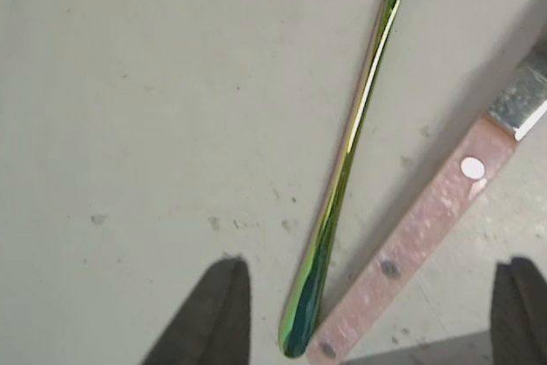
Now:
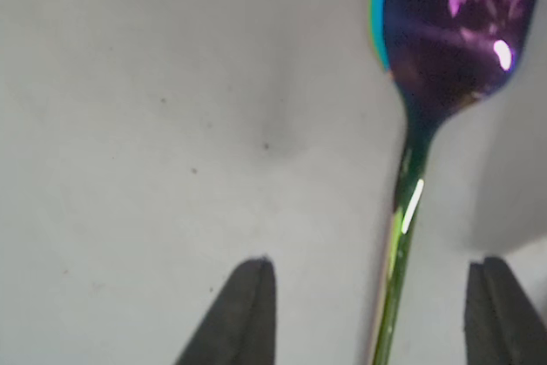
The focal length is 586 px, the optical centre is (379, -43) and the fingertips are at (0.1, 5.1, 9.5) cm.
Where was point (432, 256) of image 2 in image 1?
[400, 55]
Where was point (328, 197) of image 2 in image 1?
[337, 10]
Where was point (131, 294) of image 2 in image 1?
[172, 95]
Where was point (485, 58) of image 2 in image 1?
out of view
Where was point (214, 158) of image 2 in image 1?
out of view
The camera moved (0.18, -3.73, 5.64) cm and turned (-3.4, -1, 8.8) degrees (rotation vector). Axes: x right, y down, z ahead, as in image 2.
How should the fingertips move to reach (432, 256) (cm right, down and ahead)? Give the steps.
In image 1: (400, 55)
Lens distortion: small
With the camera's turn undone = (400, 55) rotated by (3.4, 1, -8.8) degrees = (422, 15)
Parallax in y = 15 - 256 = -241 px
Pixels from centre = 15 - (-43) = 58 px
Depth = (focal length * move down - pixels from centre * move ahead) / parallax = (586 * (-3.73) - 58 * 5.64) / (-241) = (-2185.78 - 327.12) / (-241) = -2512.9 / (-241) = 10.4 cm
Right of the camera ~ 1.0 cm
Down from the camera ~ 5.0 cm
Offset = (right, down, depth) - fingertips = (1.0, 5.0, 10.4) - (0.1, 5.1, 9.5) = (0.9, -0.1, 0.9) cm
Between the fingers? maybe
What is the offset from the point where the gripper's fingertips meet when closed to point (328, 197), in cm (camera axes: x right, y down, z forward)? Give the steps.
In image 1: (337, 10)
Lens distortion: small
With the camera's turn undone = (337, 10) rotated by (3.4, 1, -8.8) degrees = (353, -20)
Parallax in y = -20 - 197 = -217 px
Pixels from centre = -20 - (-43) = 23 px
Depth = (focal length * move down - pixels from centre * move ahead) / parallax = (586 * (-3.73) - 23 * 5.64) / (-217) = (-2185.78 - 129.72) / (-217) = -2315.5 / (-217) = 10.7 cm
Right of the camera ~ -0.9 cm
Down from the camera ~ 4.1 cm
Offset = (right, down, depth) - fingertips = (-0.9, 4.1, 10.7) - (0.1, 5.1, 9.5) = (-1.0, -1.0, 1.2) cm
Between the fingers? maybe
